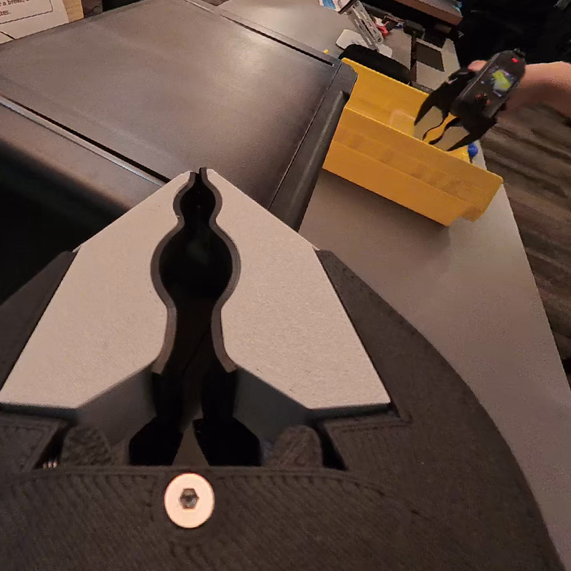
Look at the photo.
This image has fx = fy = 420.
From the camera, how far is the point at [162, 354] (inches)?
2.9 in
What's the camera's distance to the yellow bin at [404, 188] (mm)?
620 mm
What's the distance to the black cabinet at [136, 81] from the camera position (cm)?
17.8 cm
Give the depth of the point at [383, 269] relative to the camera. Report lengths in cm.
53.5 cm
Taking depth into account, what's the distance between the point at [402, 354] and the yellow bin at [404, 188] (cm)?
57.9 cm
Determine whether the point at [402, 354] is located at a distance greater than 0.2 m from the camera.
no
